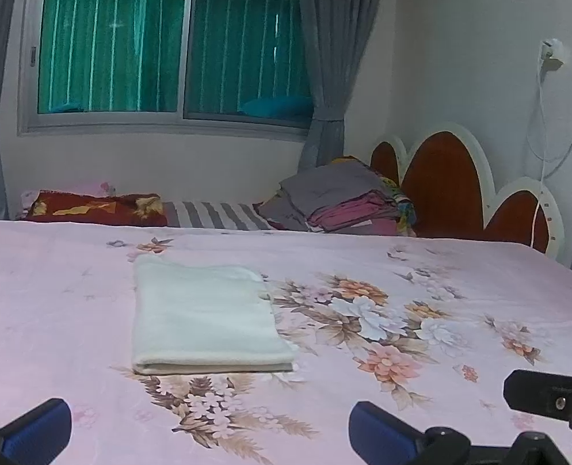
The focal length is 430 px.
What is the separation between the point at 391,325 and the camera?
24.75 inches

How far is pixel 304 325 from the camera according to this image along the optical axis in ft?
1.90

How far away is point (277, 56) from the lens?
2.35 metres

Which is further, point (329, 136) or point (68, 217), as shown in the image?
point (329, 136)

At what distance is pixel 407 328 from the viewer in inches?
24.68

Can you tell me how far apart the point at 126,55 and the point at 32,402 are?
2168mm

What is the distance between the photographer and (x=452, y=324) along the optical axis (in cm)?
66.7

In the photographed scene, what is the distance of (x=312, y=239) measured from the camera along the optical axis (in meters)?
0.98

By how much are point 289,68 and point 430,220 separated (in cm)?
116.4

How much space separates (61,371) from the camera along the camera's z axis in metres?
0.38

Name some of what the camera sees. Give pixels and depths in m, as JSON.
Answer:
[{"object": "cream garment", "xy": [208, 315], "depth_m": 0.502}, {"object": "headboard", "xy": [447, 182], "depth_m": 1.882}]

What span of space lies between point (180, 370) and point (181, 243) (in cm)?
43.6

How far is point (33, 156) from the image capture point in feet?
6.45

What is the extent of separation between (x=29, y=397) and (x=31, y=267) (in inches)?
13.57

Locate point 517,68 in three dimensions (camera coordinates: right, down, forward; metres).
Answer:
(0.988, -0.719, 1.529)

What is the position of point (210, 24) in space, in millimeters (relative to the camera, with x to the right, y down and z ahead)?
(-369, -1173, 2172)

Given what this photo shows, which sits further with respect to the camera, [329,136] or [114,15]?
[329,136]

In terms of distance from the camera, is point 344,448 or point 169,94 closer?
point 344,448
